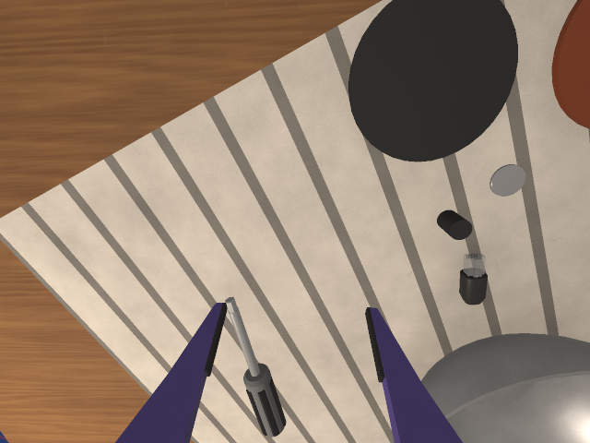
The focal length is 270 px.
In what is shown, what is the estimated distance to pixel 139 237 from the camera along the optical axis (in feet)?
0.698

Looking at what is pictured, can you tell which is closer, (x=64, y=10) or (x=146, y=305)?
(x=64, y=10)

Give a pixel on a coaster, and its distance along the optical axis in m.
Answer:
[432, 76], 0.157 m

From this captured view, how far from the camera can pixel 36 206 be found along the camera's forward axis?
0.207m

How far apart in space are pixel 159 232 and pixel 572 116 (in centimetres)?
28.5

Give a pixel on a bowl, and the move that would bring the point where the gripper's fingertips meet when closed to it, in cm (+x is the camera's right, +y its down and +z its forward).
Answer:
[522,405], offset (21.3, 13.1, 12.1)

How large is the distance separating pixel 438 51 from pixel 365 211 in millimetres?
103

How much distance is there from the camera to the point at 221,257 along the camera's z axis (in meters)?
0.216

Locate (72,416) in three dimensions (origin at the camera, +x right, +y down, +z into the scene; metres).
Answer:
(-0.252, 0.221, 0.306)

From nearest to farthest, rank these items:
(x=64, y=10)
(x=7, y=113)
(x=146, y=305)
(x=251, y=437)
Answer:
1. (x=64, y=10)
2. (x=7, y=113)
3. (x=146, y=305)
4. (x=251, y=437)

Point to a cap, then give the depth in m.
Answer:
[454, 224], 0.175 m

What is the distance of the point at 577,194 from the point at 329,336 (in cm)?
20.9

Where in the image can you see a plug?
(473, 279)

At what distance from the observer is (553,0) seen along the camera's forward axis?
14.5cm

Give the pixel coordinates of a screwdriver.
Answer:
(258, 381)

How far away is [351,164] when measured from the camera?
0.183 meters

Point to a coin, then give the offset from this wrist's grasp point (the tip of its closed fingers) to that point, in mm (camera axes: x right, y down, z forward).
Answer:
(507,180), offset (141, -70, 46)

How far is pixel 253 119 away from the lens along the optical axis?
17.5cm

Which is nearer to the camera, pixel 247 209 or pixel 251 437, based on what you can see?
pixel 247 209

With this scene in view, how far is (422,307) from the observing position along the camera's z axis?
225mm

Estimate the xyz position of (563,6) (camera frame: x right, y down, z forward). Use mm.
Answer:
(144, -115, 145)

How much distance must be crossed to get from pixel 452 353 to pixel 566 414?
13.9 centimetres

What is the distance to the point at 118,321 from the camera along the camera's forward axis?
0.247 meters
